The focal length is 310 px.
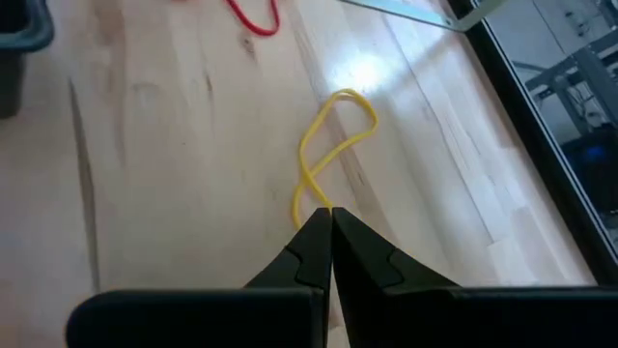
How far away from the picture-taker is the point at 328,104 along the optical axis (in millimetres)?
195

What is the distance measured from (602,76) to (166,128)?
289.2cm

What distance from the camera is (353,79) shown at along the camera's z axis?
0.220 meters

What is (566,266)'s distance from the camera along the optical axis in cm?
27.0

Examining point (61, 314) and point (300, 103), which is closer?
point (61, 314)

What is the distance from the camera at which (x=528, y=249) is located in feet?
0.827

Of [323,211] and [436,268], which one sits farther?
[436,268]

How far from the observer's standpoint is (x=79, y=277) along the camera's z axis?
0.105 m

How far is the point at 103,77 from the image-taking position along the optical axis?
13.3 centimetres

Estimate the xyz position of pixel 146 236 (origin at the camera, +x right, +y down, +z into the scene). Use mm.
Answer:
(-62, 25, 120)

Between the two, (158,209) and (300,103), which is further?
(300,103)

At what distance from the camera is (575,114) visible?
214.7 cm

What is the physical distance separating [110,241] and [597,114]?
9.179 feet

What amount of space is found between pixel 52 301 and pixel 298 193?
0.103m

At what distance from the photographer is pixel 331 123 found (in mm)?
193

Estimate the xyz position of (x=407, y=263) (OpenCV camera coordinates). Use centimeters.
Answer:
(2.2, 2.0, 6.8)

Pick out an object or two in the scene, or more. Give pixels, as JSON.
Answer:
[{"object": "thin yellow rubber band", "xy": [323, 145]}]

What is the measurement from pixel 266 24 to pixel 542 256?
281 mm
